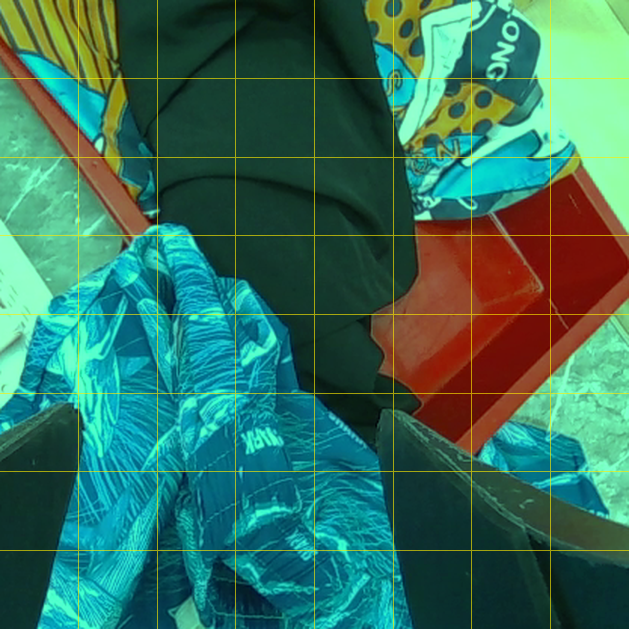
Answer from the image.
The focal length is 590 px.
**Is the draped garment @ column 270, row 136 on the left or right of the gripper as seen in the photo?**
Right

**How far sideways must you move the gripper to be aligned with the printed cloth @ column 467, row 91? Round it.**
6 in right

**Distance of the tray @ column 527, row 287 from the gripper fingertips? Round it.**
~16 in

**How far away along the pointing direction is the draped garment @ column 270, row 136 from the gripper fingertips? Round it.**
~8 in

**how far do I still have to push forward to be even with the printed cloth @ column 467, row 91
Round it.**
~12 in

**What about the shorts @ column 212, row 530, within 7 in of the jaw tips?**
Yes

